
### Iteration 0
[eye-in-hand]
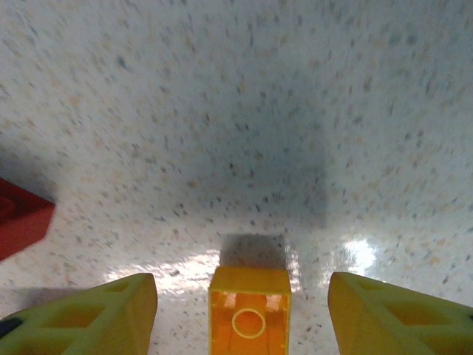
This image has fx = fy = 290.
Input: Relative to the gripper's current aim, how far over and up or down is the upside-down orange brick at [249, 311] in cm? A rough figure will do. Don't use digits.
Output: Zero centimetres right, three centimetres down.
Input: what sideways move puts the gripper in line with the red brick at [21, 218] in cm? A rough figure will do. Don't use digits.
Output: Nine centimetres left.
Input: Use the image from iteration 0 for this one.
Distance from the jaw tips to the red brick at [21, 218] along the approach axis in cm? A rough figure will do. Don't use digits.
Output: Three centimetres.

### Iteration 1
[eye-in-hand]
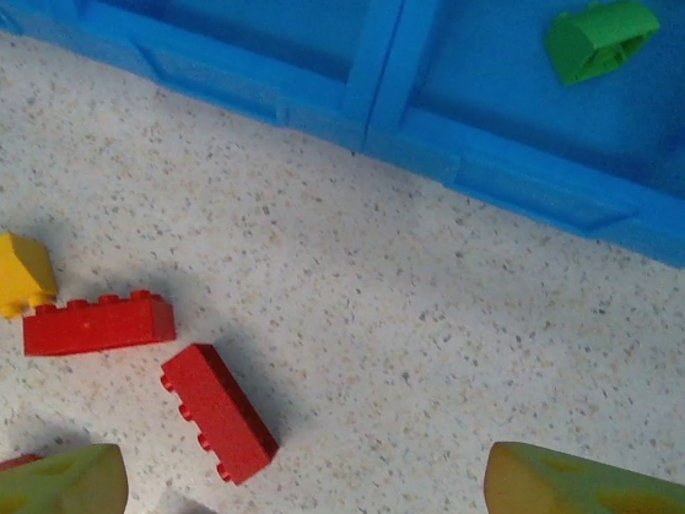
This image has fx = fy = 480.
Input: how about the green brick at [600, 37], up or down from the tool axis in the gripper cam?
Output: Up.

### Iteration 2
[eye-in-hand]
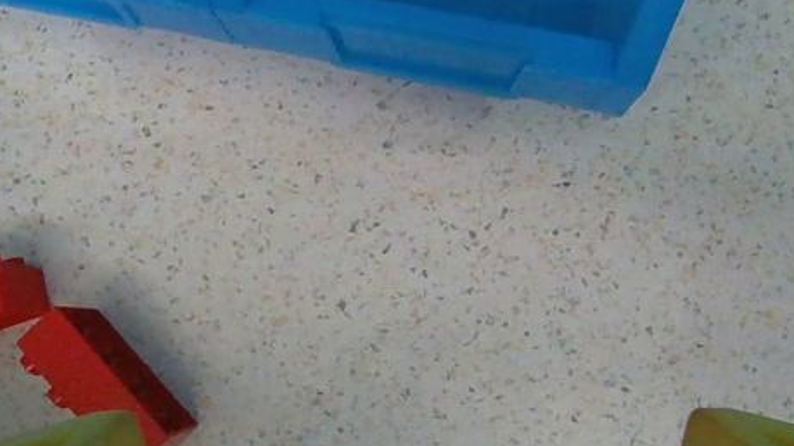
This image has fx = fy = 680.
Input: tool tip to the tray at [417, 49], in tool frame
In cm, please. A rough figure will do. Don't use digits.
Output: Zero centimetres right, one centimetre up, seventeen centimetres forward.
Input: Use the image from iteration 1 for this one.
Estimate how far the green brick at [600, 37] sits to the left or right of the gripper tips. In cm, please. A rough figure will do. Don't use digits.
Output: Fourteen centimetres right.
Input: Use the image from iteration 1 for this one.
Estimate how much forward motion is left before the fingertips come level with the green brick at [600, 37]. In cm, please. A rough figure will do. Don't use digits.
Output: Eighteen centimetres.
